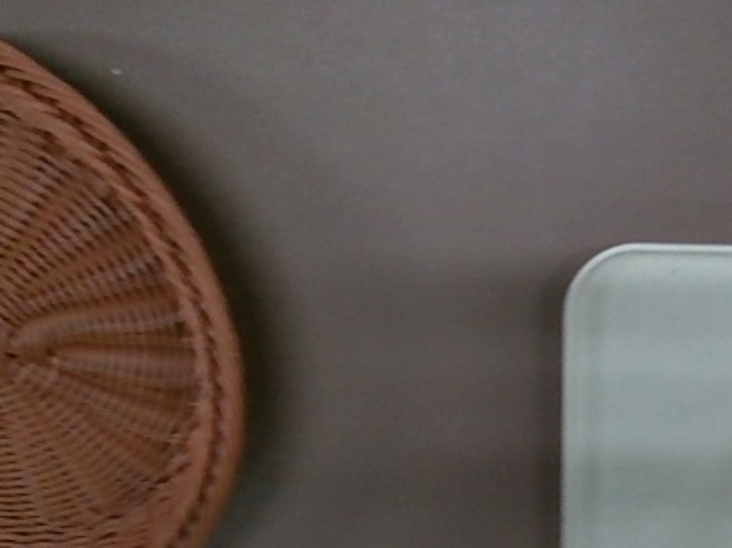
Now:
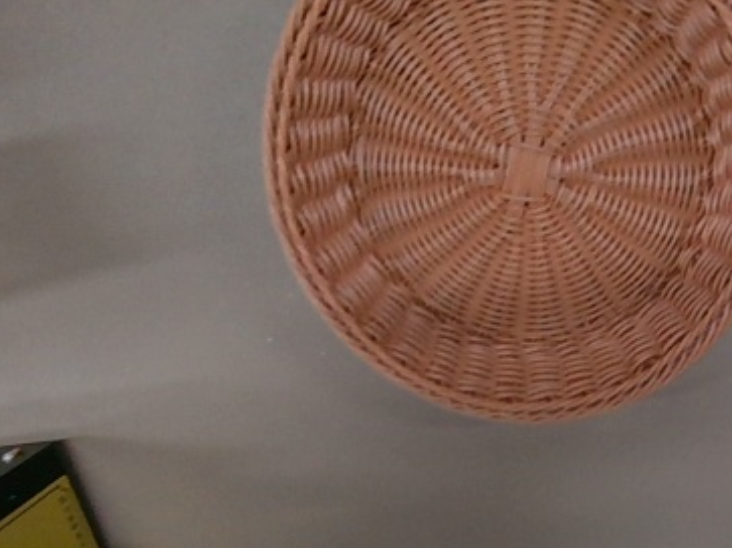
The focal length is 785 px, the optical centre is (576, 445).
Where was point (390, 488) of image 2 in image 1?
out of view
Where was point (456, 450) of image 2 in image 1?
out of view
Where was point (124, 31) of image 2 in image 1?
out of view
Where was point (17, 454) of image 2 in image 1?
out of view
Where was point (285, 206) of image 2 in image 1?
out of view
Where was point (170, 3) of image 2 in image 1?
out of view
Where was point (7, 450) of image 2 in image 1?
out of view
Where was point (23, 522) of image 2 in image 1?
out of view
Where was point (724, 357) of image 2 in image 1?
out of view
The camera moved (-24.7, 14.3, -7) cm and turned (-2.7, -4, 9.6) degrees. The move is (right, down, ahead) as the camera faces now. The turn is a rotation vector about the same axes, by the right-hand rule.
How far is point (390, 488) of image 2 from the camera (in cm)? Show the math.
Match in image 1: out of view, so can't triangulate
Estimated depth ≈ 57.4 cm
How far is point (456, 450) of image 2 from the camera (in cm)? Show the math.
Match in image 1: out of view, so can't triangulate
Estimated depth ≈ 56.1 cm
